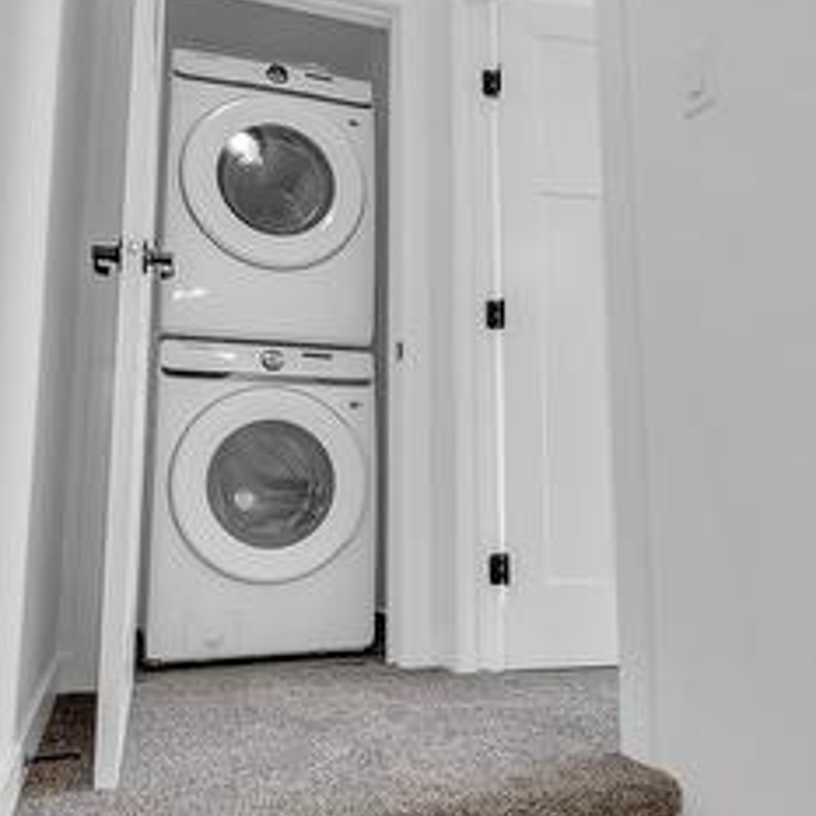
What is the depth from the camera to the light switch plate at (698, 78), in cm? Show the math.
Edge pixels: (700, 48), (700, 115)
Actual size parallel to the image plane ≈ 10.9 cm
Apparent size = 115 − 48 = 67 px
Focal length ≈ 860 px
Distance from the camera = focal length × actual size / apparent size = 860 × 10.9 / 67 = 139.9 cm
